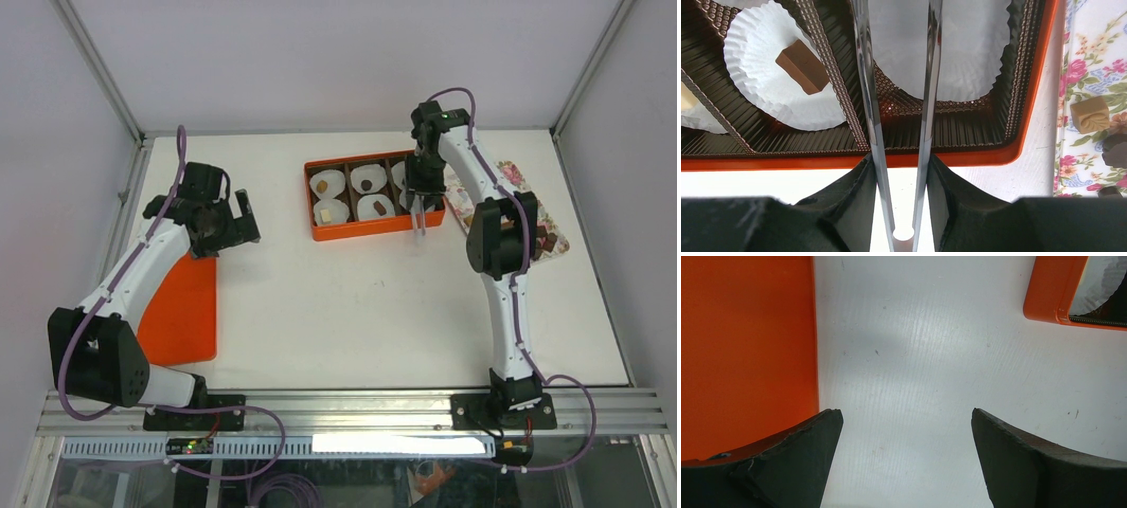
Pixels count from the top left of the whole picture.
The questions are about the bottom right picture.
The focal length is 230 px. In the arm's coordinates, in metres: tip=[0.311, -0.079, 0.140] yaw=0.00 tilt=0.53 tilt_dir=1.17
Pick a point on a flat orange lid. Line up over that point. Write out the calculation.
Flat orange lid: pixel (744, 350)
Spot straight below the gripper: (883, 362)
Gap right in the image ≈ -0.137 m
Gap up in the image ≈ 0.021 m
Image right, in the arm's axes = (cos(yaw), sin(yaw)) = (cos(0.00), sin(0.00)) = (1.000, 0.000)
Image up, in the arm's axes = (-sin(yaw), cos(yaw)) = (0.000, 1.000)
Move = gap right · image right + gap up · image up = -0.137 · (1.000, 0.000) + 0.021 · (0.000, 1.000) = (-0.137, 0.021) m
Target = tip + move = (0.311, -0.079) + (-0.137, 0.021) = (0.174, -0.058) m
Distance to move = √((-0.137)² + 0.021²) = 0.139 m
Lined up to begin with (within 0.02 m)? 0.139 ≥ 0.02, so no
